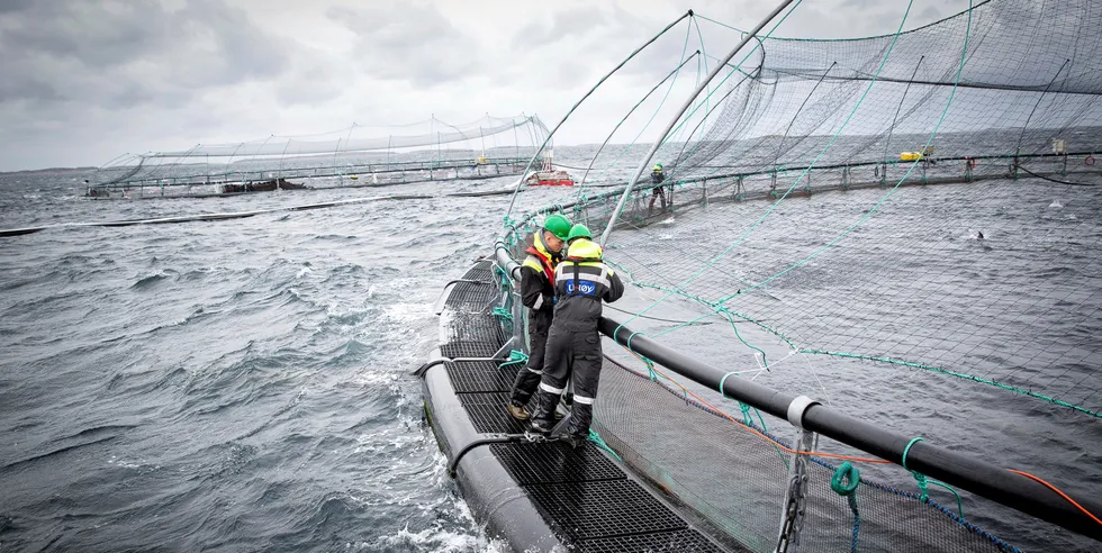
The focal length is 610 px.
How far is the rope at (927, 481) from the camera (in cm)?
279.7
